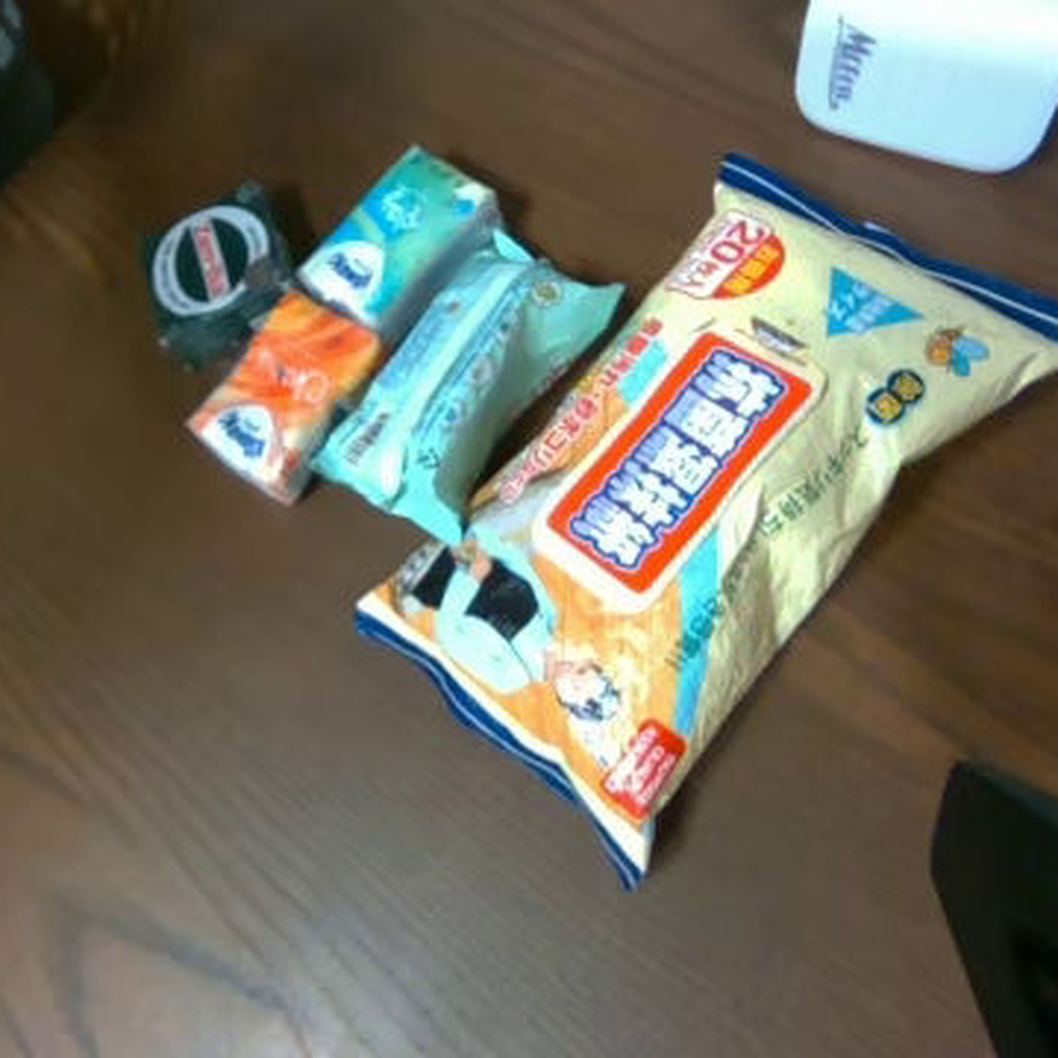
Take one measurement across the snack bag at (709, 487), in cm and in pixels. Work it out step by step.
True size: about 21.1 cm
Endpoints: (496, 739), (911, 251)
Apparent size = sqrt((911 - 496)^2 + (739 - 251)^2) = 641 px
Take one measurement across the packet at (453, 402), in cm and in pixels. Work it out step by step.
True size: about 10.5 cm
Endpoints: (382, 507), (547, 264)
Apparent size = sqrt((547 - 382)^2 + (507 - 264)^2) = 294 px
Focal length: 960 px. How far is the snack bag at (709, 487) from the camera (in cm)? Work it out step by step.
Distance from the camera = focal length * true size / apparent size = 960 * 21.1 / 641 = 31.6 cm
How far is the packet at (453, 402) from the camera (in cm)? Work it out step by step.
Distance from the camera = focal length * true size / apparent size = 960 * 10.5 / 294 = 34.3 cm
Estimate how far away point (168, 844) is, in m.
0.357
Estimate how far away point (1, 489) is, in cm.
44.0
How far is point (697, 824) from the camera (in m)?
0.305
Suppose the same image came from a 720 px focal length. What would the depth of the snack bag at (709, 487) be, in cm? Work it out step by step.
Distance from the camera = focal length * true size / apparent size = 720 * 21.1 / 641 = 23.7 cm
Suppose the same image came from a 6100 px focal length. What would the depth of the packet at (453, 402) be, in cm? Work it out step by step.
Distance from the camera = focal length * true size / apparent size = 6100 * 10.5 / 294 = 217.9 cm
